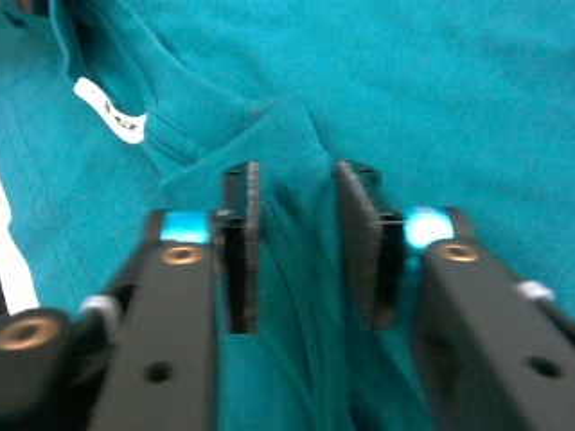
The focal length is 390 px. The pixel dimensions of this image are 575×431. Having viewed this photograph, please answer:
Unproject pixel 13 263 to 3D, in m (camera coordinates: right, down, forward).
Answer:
(-0.113, 0.020, 0.154)

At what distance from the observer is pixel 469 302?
0.06 meters

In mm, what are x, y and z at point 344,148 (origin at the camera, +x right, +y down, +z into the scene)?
(17, -21, 121)

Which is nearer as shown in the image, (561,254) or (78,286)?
(561,254)

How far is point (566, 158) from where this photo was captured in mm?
109

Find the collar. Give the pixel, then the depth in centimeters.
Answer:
[87, 54], 18.9 centimeters

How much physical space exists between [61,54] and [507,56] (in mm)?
204

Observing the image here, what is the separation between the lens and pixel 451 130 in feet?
0.37

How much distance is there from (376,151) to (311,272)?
0.04 metres

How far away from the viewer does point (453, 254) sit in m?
0.08

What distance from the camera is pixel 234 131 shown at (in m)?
0.14

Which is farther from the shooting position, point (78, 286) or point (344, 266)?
point (78, 286)

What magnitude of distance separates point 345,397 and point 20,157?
178 millimetres

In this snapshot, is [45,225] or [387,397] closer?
[387,397]

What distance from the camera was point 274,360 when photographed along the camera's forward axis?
0.10 metres

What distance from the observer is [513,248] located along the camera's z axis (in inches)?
3.78

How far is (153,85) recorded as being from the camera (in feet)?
0.55

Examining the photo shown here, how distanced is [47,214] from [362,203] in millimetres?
136
